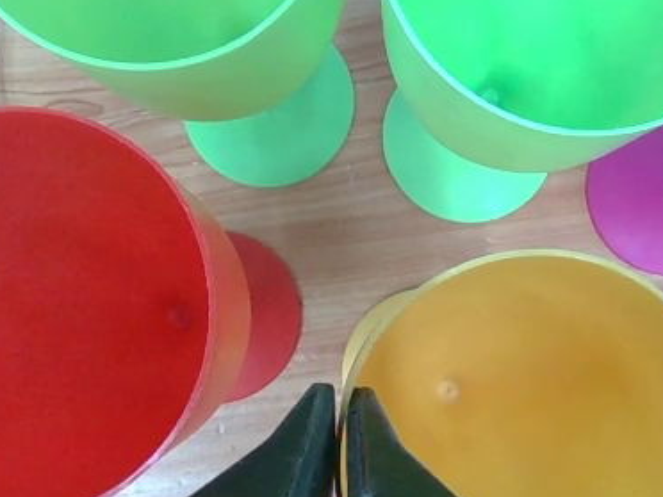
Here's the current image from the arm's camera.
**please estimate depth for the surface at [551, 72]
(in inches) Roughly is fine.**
Approximately 9 inches

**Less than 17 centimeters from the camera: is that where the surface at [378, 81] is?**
No

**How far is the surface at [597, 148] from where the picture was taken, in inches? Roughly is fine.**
Approximately 6 inches

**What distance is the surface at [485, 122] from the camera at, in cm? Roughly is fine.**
Approximately 14 centimeters

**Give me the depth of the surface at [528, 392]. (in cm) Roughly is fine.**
Approximately 18 centimeters

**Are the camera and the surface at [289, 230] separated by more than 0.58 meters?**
No

